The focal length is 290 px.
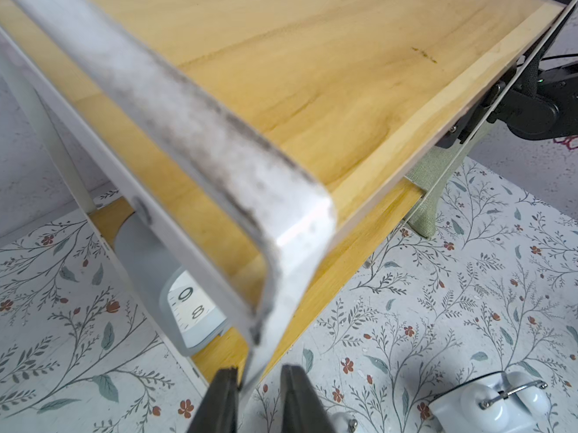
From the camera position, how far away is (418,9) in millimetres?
163

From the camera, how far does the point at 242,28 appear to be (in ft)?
0.387

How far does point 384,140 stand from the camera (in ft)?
0.314

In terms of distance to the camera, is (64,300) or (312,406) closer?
(312,406)

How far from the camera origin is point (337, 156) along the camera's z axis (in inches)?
3.44

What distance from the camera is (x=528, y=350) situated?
1.415ft

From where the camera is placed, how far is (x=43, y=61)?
8.6 centimetres

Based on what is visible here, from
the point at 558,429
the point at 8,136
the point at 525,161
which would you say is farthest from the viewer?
the point at 525,161

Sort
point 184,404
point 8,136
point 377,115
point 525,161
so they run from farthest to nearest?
1. point 525,161
2. point 8,136
3. point 184,404
4. point 377,115

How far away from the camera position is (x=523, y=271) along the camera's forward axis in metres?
0.514

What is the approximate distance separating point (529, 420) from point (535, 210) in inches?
17.65

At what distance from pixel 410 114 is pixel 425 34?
6.7 cm

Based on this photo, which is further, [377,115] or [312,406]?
[377,115]

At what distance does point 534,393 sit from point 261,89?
35.9 cm

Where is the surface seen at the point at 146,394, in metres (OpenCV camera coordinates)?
(-0.158, 0.185, 0.312)

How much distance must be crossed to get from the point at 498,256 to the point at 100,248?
2.084 feet

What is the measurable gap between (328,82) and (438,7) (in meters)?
0.113

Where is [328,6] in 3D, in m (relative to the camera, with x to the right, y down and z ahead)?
(0.019, -0.096, 0.144)

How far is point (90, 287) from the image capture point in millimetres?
366

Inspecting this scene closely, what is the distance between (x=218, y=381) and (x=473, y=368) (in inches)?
17.28

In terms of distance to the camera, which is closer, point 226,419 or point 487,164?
point 226,419

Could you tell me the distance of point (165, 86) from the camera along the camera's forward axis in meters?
0.047

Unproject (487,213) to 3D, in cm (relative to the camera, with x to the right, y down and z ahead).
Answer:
(36.9, -0.5, 57.9)
